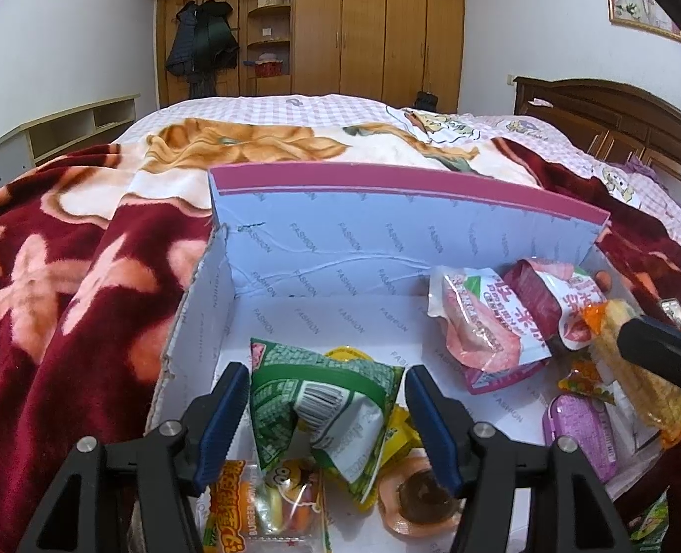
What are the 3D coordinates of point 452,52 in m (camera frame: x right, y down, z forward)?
(1.112, -2.168, 2.202)

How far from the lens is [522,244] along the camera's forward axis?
18.6cm

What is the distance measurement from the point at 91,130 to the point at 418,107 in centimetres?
259.0

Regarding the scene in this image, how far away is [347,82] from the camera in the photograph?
230.6 centimetres

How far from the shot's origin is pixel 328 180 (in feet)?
0.500

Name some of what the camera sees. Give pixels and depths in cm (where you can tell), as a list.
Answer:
- light-blue cardboard box (338,249): 18.1 cm
- red flowered blanket (39,298)
- purple packet (580,427)
- green snack packet (321,407): 9.0 cm
- jelly cup (416,497): 9.6 cm
- burger gummy packet (263,511): 7.9 cm

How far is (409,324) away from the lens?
183 millimetres

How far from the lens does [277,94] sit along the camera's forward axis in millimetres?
2408

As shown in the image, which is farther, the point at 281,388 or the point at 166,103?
the point at 166,103

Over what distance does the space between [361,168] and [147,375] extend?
0.154 meters

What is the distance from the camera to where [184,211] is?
0.254m

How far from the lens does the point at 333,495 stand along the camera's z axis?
3.98 inches

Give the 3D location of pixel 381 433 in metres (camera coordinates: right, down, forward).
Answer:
(0.015, 0.054, 0.094)

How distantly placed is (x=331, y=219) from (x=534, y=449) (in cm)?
14.4

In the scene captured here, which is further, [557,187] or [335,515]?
[557,187]

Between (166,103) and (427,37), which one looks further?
(166,103)

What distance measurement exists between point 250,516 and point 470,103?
3.099m

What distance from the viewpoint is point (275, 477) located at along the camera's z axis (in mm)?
89
